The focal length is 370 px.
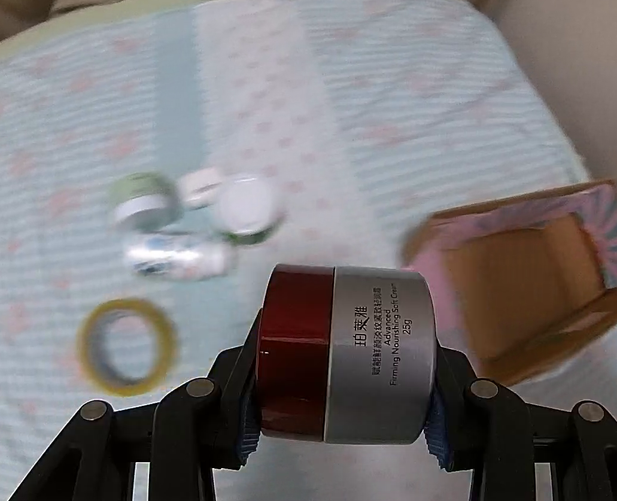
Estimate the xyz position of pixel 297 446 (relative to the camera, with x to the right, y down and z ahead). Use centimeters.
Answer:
(-1.5, 19.3, 32.6)

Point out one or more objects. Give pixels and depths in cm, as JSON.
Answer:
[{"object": "cream jar", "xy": [346, 354], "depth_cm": 8.3}, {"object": "yellow tape roll", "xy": [127, 342], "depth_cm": 34.5}, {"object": "white-capped green tub", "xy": [247, 210], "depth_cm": 37.9}, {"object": "green-lidded jar", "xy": [139, 202], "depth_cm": 36.3}, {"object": "white bottle", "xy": [181, 258], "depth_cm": 37.1}, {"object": "blue checked bedspread", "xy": [43, 279], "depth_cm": 35.1}]

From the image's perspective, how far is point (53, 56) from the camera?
457 mm

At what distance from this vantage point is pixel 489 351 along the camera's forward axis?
0.375 metres

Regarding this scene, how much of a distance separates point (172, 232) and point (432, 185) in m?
0.319

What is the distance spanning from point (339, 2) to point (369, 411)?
66.6cm

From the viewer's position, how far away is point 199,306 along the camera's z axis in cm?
36.8

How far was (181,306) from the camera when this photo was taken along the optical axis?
365 mm

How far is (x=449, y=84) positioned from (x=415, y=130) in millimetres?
130

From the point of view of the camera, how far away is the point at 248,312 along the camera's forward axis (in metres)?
0.371

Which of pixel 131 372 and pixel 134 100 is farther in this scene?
pixel 134 100

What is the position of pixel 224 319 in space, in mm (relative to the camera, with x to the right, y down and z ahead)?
(-87, 70, 366)

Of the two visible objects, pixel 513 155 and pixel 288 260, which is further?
pixel 513 155

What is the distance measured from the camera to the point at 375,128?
464mm

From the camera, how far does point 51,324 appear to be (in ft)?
1.102

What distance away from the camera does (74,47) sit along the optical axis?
467 mm

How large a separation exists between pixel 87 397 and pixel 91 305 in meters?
0.100

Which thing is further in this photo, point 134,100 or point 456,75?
point 456,75
